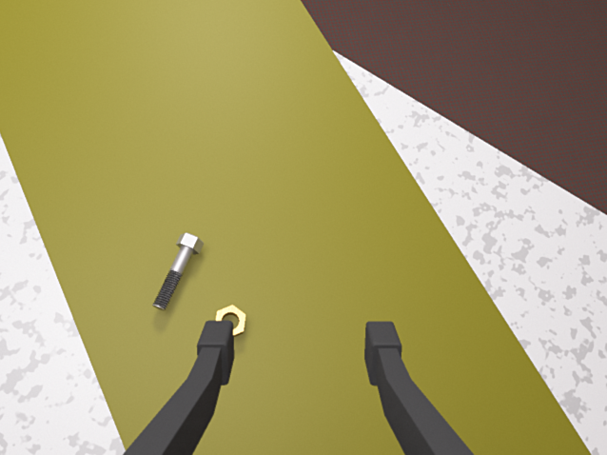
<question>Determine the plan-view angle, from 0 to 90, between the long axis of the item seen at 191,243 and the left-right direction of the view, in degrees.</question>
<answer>70 degrees</answer>
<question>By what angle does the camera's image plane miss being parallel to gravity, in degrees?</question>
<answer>68 degrees</answer>
